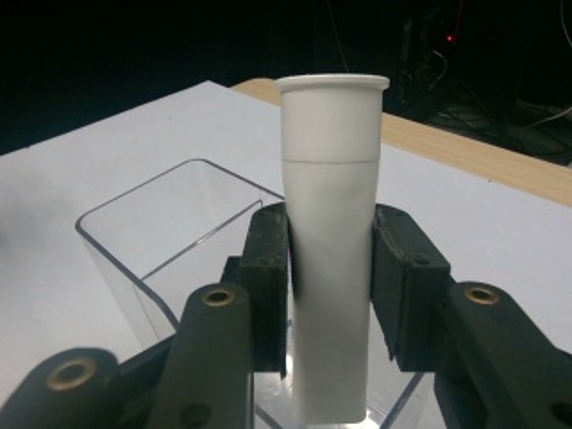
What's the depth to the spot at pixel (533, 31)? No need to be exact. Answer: 49 in
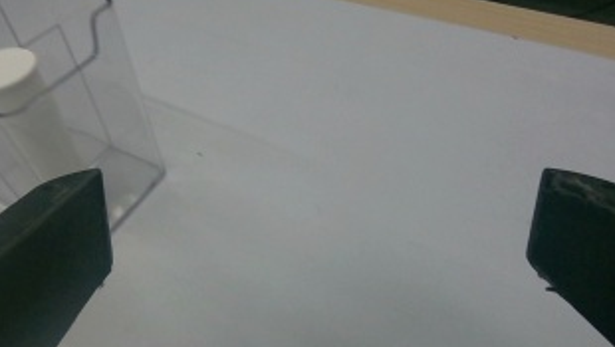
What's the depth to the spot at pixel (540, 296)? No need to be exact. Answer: 8 in
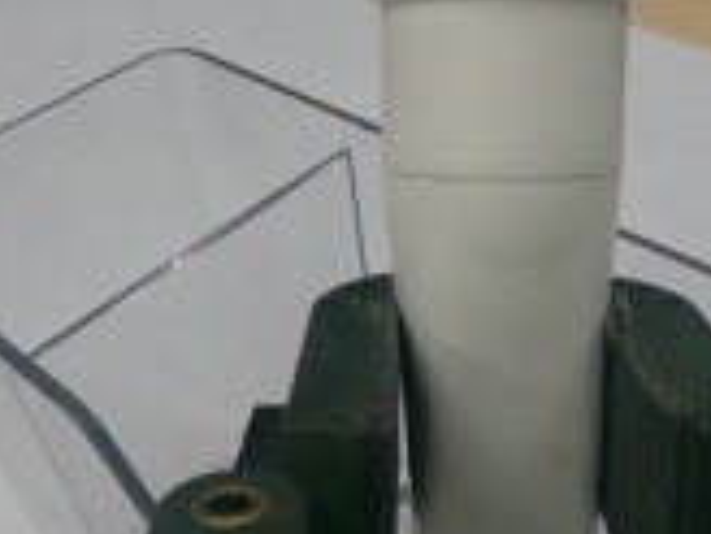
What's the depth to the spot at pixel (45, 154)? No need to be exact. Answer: 6 in
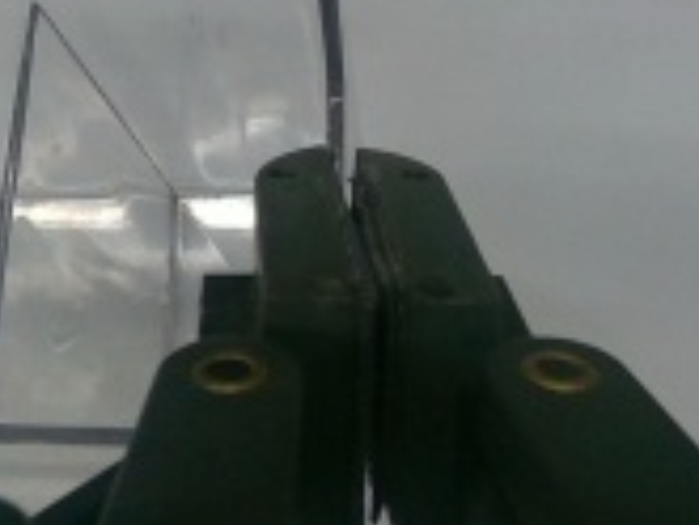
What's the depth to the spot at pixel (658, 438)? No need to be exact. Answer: 3 in
